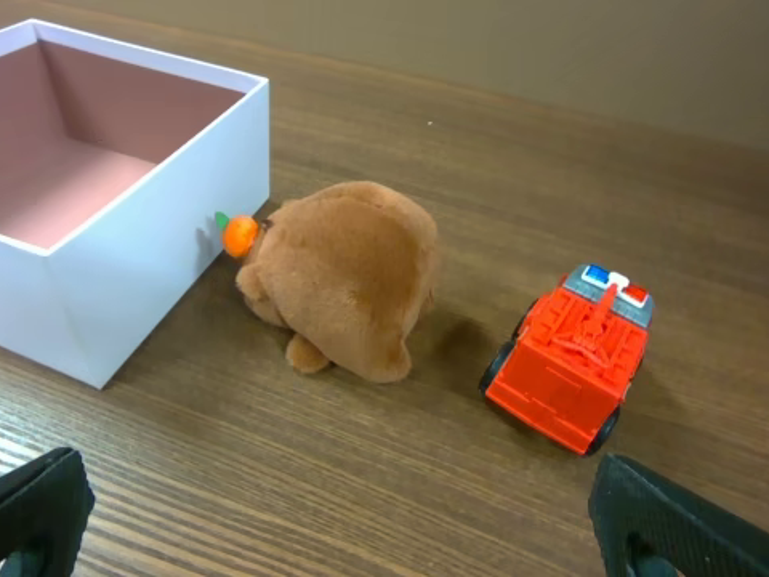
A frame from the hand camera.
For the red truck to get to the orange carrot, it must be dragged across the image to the left.
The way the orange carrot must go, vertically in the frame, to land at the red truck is down.
